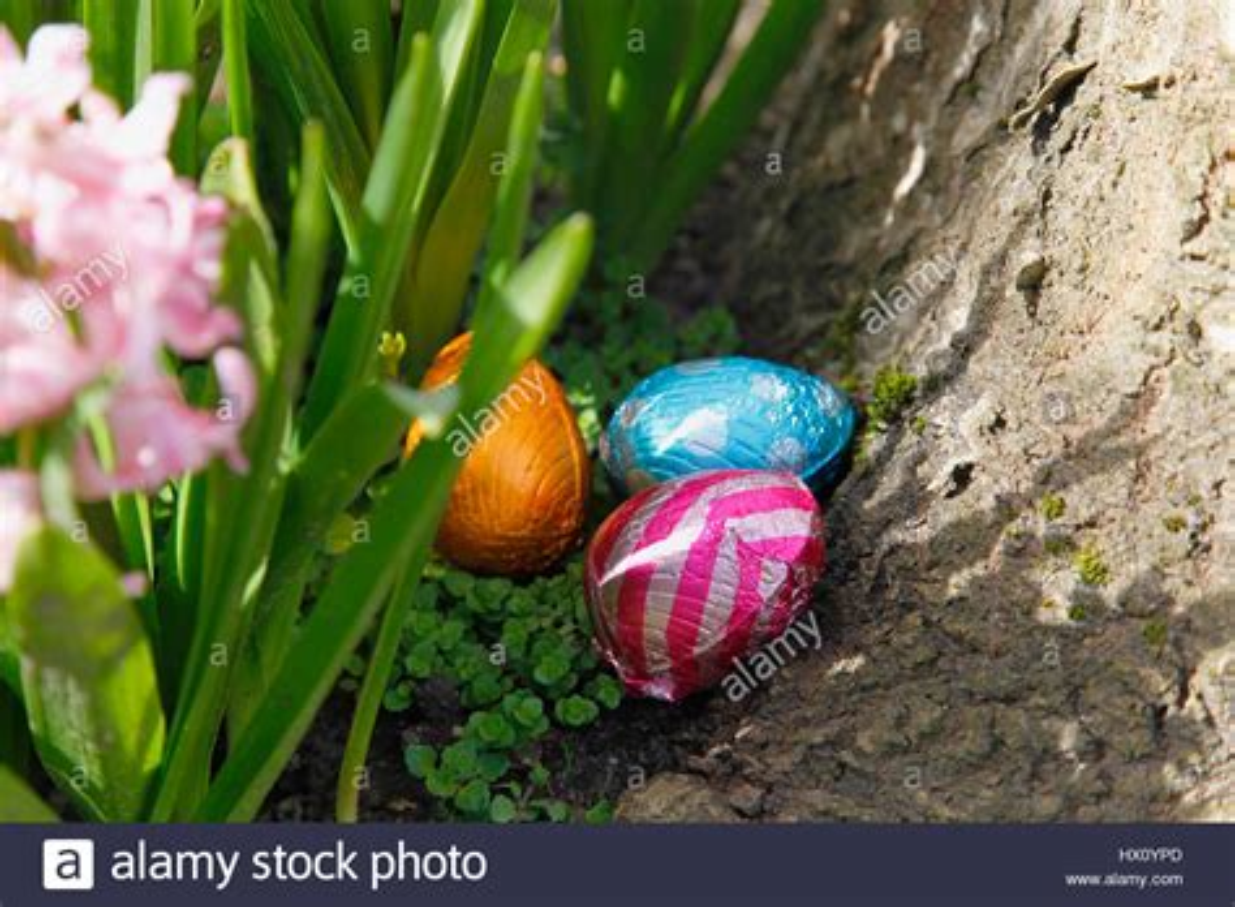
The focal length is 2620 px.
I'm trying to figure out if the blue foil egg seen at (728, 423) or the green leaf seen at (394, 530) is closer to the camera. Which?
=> green leaf
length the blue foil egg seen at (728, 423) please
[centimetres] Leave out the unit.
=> 4.1
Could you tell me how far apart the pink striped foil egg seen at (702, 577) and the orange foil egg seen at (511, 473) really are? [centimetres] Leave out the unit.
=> 3.8
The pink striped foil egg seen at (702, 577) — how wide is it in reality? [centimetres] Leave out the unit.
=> 3.0
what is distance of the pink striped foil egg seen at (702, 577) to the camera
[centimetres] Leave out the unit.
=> 39.9
